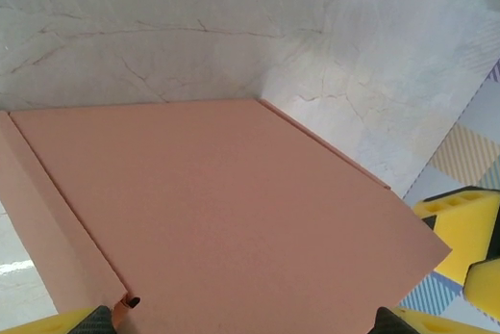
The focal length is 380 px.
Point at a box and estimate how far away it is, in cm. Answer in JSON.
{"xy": [227, 220], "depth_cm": 13.4}
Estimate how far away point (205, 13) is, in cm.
18.1
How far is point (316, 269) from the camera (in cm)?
12.8
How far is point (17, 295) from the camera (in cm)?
20.5
